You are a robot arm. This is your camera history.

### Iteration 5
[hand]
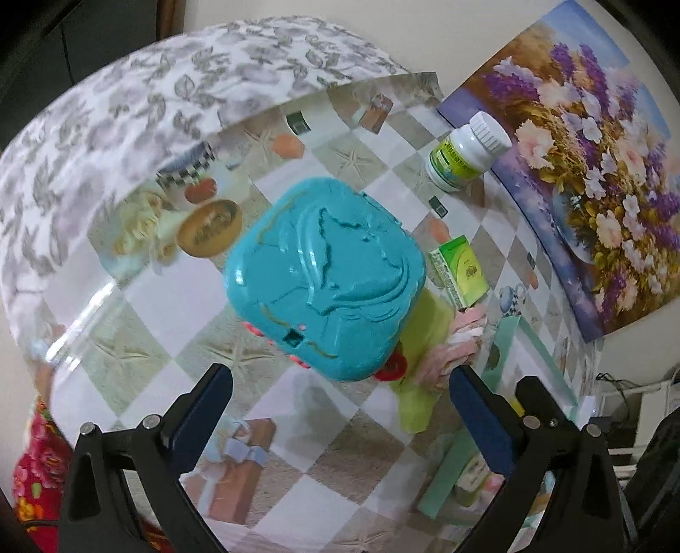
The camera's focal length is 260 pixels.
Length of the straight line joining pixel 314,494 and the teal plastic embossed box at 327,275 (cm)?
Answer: 16.9

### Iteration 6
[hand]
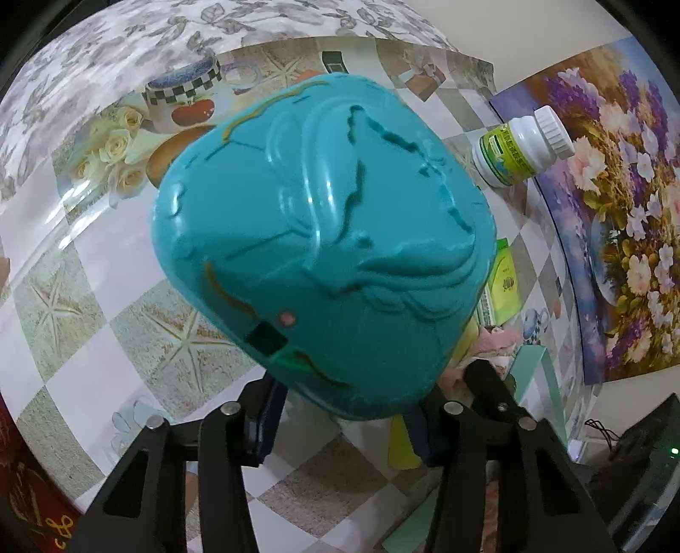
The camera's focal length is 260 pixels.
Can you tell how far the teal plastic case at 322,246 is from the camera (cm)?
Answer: 4.5
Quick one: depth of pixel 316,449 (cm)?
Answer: 12.9
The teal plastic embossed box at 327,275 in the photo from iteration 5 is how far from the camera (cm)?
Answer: 10.4
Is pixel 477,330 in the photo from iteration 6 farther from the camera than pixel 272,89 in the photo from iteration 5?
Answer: no
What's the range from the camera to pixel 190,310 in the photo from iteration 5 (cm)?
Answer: 15.9
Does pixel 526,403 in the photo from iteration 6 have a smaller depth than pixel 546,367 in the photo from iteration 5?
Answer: yes
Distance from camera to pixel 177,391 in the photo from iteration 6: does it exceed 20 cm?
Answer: no
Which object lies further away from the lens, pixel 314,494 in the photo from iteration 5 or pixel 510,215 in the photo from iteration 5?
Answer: pixel 510,215 in the photo from iteration 5
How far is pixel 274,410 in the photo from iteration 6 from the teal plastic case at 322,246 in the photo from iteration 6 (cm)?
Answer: 6.7
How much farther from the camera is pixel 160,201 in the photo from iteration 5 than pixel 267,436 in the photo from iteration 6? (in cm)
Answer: 8.3
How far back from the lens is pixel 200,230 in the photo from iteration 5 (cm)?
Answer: 17.0
